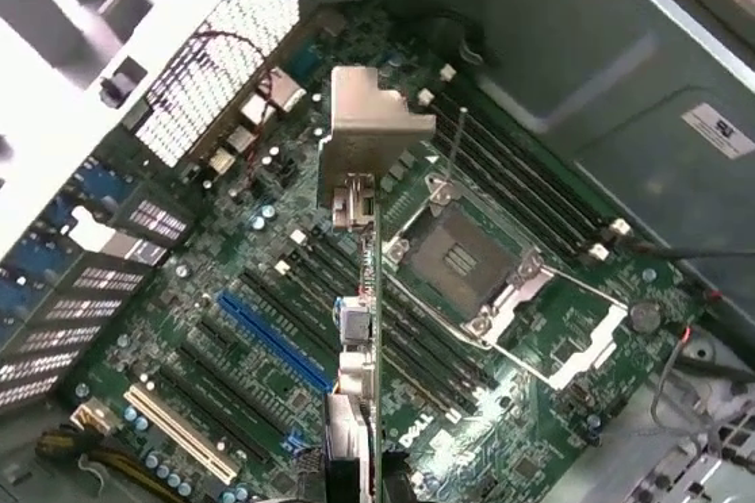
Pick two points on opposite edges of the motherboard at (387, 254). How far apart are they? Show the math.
Actual span ~ 31.8 cm
Opposite edges: (172, 489), (511, 120)
Span in the image = sqrt((511 - 172)**2 + (489 - 120)**2) = 501 px
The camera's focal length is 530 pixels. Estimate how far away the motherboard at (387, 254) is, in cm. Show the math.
Distance from the camera = focal length * actual span / span in the image = 530 * 31.8 / 501 = 33.6 cm
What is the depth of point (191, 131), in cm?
28.7
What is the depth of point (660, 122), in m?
0.253
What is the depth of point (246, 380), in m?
0.340
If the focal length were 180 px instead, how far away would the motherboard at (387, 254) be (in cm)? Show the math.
Distance from the camera = focal length * actual span / span in the image = 180 * 31.8 / 501 = 11.4 cm
